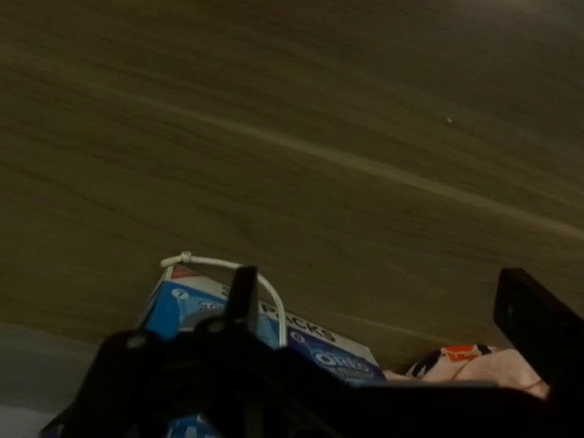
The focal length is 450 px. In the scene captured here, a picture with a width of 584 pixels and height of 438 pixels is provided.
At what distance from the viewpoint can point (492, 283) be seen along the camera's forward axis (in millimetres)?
492

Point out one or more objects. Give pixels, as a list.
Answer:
- rope (281,317)

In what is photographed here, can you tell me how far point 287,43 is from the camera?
0.390 meters

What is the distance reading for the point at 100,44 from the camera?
377 mm

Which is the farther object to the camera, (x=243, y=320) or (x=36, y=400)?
(x=36, y=400)

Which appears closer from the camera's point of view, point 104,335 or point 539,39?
point 539,39

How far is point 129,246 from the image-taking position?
1.424 ft

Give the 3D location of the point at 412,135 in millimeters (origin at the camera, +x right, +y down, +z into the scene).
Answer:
(116, -80, 427)

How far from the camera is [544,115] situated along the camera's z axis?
1.422 feet

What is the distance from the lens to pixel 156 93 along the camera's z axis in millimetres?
393

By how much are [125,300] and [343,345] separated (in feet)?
0.751

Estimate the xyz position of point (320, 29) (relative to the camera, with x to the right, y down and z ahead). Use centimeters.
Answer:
(2.5, -16.5, 38.9)

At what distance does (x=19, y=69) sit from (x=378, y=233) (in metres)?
0.356

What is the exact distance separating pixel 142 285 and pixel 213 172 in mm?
137

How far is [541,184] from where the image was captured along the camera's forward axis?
18.03 inches

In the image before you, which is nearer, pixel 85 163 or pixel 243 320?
pixel 243 320

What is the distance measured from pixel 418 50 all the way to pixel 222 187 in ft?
0.720

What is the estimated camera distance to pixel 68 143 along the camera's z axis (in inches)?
15.72
